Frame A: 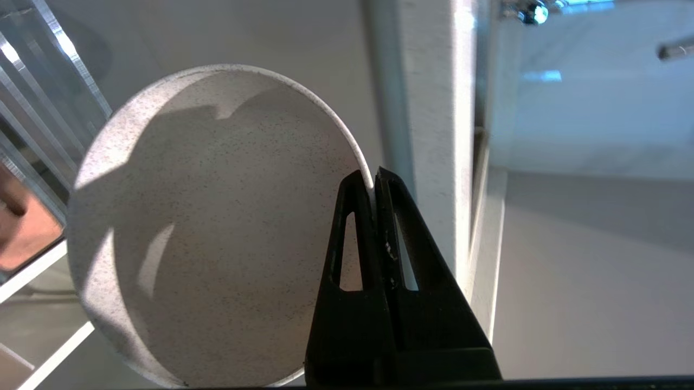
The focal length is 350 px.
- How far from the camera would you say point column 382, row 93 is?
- about 28.9 centimeters
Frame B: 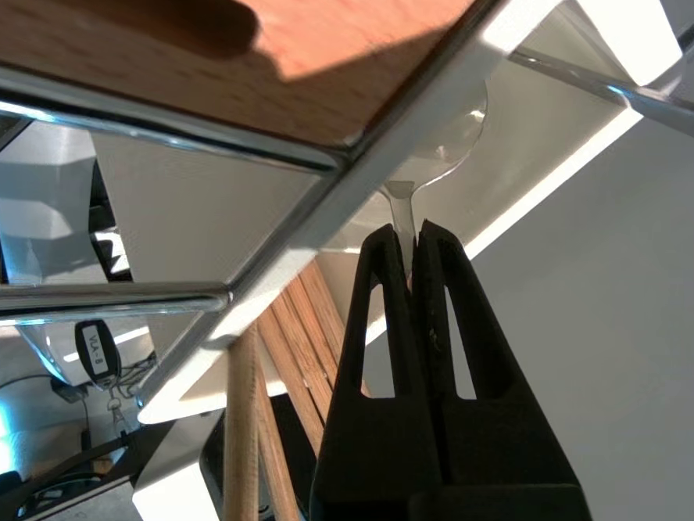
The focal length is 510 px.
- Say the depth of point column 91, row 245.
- about 63.2 centimeters
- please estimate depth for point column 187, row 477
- about 41.0 centimeters
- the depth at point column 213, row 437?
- about 43.4 centimeters
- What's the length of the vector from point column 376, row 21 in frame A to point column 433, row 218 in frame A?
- about 18.9 centimeters
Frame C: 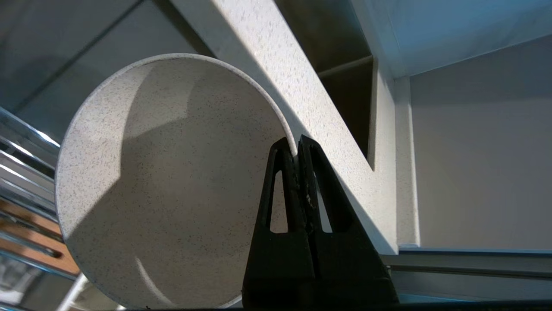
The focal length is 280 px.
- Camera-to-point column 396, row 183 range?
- about 69.2 centimeters
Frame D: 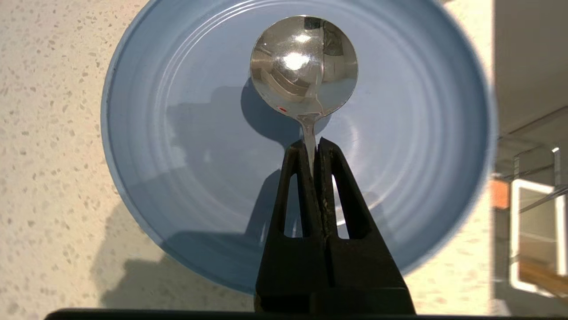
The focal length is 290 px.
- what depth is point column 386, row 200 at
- about 18.6 centimeters
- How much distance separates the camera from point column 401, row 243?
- about 17.0 centimeters
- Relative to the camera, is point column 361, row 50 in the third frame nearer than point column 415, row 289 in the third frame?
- no
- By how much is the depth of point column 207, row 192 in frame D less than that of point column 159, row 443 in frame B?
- 23.3 centimeters
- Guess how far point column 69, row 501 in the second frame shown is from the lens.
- about 39.3 centimeters
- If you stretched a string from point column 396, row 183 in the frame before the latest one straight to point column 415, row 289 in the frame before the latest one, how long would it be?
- about 24.0 centimeters
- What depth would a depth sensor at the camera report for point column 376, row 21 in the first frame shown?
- about 25.4 centimeters
